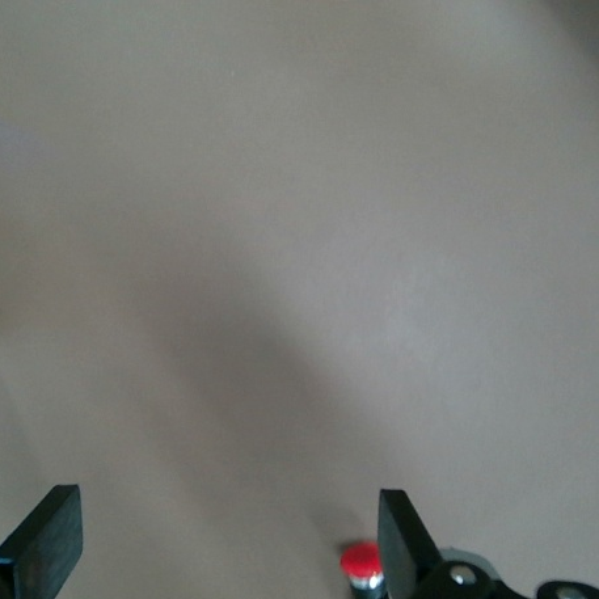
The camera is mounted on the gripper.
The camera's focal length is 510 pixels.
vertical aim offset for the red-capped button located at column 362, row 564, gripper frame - Down: 159 millimetres
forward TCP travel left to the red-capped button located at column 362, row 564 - 212 millimetres
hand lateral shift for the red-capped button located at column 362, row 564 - Right: 86 millimetres
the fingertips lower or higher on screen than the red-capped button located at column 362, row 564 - Higher
